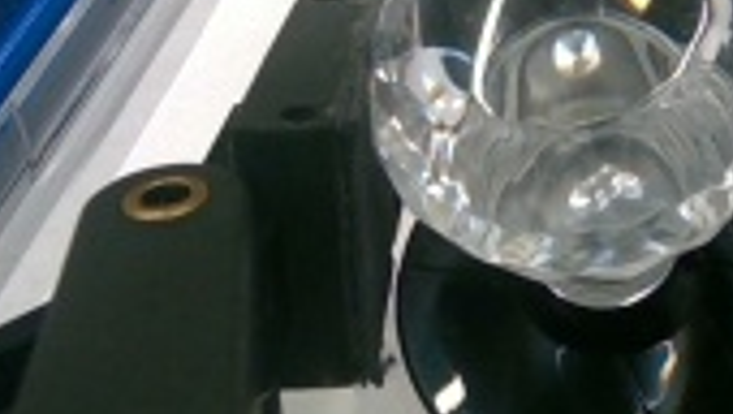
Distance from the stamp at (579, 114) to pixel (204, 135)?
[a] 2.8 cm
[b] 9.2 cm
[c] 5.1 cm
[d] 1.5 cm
[b] 9.2 cm
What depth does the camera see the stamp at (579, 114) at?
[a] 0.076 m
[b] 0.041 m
[a] 0.076 m
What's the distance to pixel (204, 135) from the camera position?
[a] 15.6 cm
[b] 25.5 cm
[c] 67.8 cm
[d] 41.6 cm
[a] 15.6 cm
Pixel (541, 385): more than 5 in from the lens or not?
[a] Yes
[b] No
[b] No
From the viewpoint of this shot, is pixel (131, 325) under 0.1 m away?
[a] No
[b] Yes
[b] Yes
